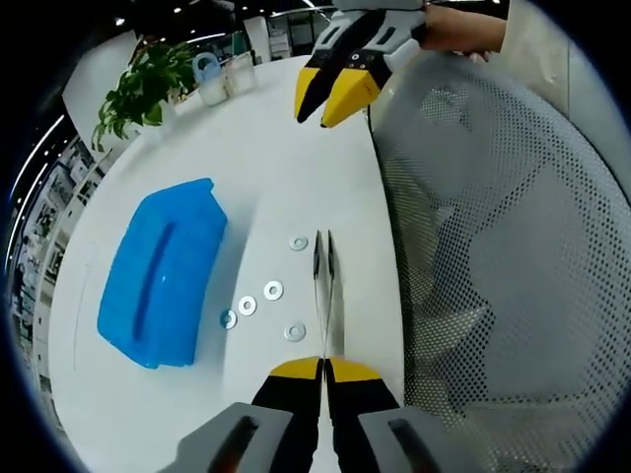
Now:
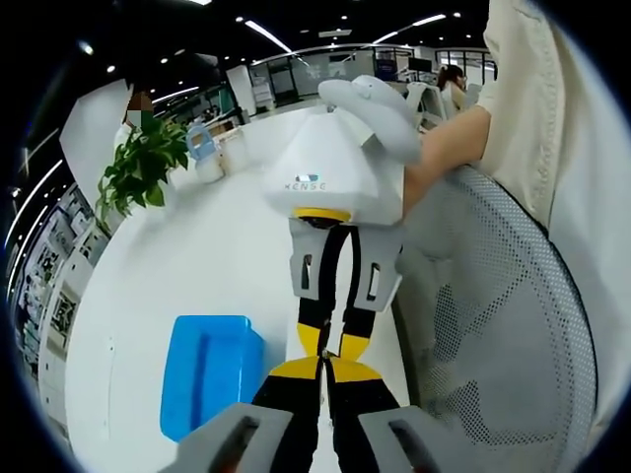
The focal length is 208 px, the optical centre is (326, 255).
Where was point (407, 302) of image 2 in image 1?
[406, 200]
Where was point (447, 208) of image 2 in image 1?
[453, 101]
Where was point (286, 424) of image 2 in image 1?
on the gripper
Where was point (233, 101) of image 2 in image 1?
[247, 44]
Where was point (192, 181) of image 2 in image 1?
[194, 106]
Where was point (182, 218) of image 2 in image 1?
[179, 135]
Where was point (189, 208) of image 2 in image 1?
[187, 127]
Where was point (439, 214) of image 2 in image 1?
[445, 107]
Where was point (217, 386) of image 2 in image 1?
[168, 278]
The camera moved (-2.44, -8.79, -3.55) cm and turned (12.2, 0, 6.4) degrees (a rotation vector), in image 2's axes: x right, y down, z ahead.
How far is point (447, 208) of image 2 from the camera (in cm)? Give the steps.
Match in image 1: (453, 101)
Lens distortion: too large to triangulate
Estimated depth ≈ 21.0 cm
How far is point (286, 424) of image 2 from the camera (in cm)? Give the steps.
Match in image 1: it moves with the camera, so can't triangulate
Estimated depth ≈ 4.5 cm
